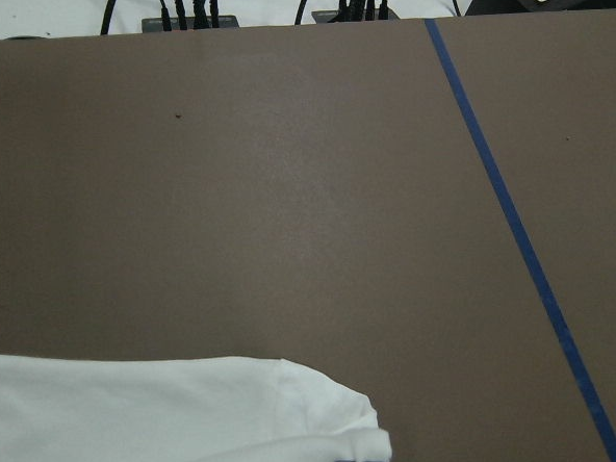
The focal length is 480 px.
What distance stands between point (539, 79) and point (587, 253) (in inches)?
6.19

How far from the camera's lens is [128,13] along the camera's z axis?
0.502m

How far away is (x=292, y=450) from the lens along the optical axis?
0.182 metres

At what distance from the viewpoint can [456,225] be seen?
1.063 feet

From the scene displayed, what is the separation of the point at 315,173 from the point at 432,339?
0.131m

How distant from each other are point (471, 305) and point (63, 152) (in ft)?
0.900

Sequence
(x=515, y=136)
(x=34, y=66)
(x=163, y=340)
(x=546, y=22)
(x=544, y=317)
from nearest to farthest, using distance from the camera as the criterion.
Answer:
(x=163, y=340)
(x=544, y=317)
(x=34, y=66)
(x=515, y=136)
(x=546, y=22)

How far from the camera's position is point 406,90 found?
14.60 inches

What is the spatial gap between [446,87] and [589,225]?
148 millimetres

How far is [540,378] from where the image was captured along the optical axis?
28.6cm

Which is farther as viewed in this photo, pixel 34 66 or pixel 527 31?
pixel 527 31

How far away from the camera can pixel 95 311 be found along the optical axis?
10.52 inches

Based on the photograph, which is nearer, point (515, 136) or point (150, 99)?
point (150, 99)

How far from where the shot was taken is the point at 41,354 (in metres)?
0.254

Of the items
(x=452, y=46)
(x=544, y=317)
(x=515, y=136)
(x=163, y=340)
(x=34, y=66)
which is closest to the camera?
(x=163, y=340)

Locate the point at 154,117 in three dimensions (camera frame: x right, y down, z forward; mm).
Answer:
(-104, -77, 328)

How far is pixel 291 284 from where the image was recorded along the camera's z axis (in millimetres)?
289

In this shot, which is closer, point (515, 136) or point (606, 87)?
point (515, 136)

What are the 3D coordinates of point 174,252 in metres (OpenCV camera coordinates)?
(-0.079, 0.013, 0.288)

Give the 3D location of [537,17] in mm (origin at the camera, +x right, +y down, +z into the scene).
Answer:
(208, -194, 431)

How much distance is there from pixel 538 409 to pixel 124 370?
234 millimetres

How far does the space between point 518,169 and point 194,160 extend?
23.3 centimetres

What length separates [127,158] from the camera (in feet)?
1.022
